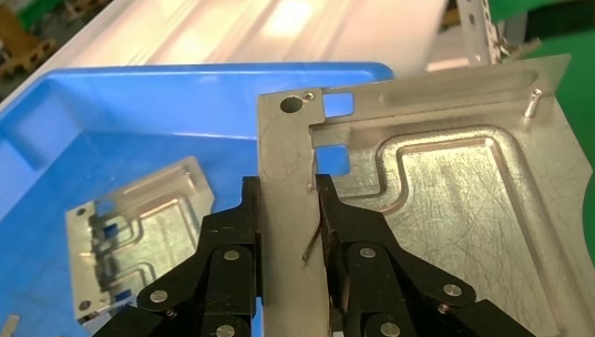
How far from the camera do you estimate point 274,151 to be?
171 millimetres

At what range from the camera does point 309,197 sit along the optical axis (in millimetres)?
158

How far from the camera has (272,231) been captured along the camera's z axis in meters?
0.151

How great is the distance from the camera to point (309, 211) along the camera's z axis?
154 millimetres

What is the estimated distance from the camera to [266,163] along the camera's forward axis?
167mm

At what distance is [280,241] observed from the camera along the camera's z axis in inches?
5.84

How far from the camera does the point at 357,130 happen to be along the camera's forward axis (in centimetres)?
19.3
